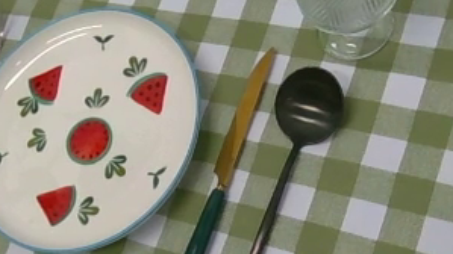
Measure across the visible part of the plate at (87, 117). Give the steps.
True size ≈ 20.4 cm
Edges: (5, 235), (161, 27)
Size in the image = √((161 − 5)² + (235 − 27)²) = 260 px
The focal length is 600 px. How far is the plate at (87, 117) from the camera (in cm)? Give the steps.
Distance from the camera = focal length × true size / size in the image = 600 × 20.4 / 260 = 47.1 cm
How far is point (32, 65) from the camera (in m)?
0.51
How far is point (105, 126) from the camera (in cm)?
47.2
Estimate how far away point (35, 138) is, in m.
0.49
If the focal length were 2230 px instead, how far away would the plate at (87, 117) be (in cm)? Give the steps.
Distance from the camera = focal length × true size / size in the image = 2230 × 20.4 / 260 = 175.0 cm
